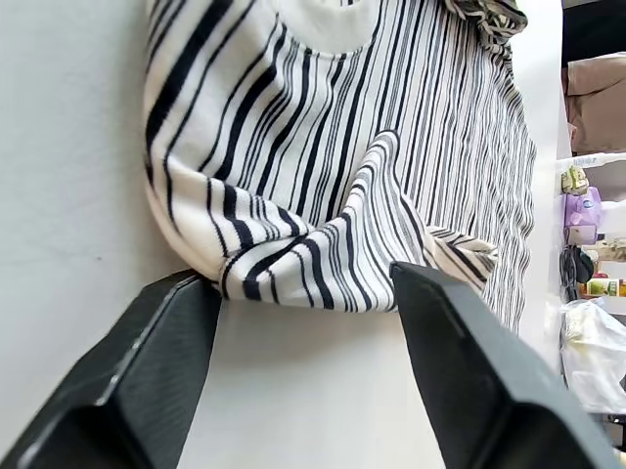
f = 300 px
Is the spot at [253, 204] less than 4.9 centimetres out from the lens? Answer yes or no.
no
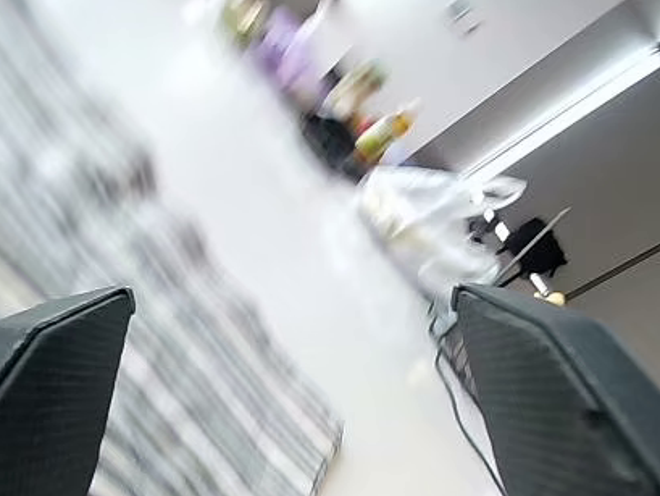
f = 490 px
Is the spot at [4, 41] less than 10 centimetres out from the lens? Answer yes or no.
no
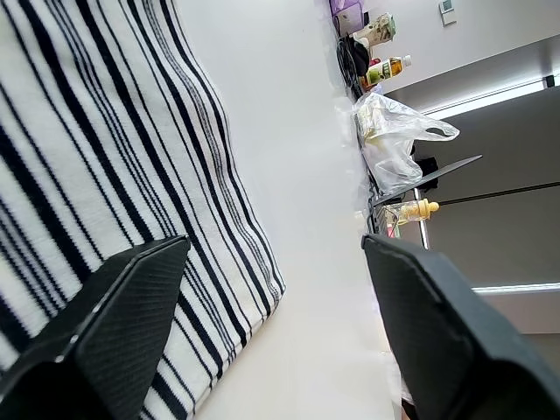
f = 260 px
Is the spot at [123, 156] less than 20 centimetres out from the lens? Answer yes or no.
yes
